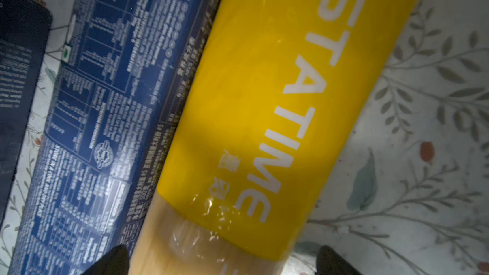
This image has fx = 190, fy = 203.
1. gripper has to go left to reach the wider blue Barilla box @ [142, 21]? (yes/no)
yes
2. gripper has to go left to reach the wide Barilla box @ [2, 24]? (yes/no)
yes
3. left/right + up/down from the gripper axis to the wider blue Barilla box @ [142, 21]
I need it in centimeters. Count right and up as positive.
[-3.9, 9.7]
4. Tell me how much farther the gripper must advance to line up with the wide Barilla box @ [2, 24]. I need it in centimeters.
7.8
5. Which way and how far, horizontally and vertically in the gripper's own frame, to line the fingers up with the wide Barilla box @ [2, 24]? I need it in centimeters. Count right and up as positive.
[-14.1, 9.9]
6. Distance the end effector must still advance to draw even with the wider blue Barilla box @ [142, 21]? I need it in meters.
0.044
